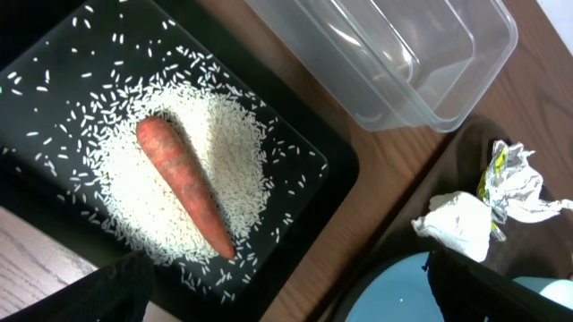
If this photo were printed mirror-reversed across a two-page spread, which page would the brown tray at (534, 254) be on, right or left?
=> Left
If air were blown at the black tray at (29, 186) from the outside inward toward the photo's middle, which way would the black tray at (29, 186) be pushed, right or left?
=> Right
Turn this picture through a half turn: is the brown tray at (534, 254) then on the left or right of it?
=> Left
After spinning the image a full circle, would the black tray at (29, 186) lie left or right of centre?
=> Left
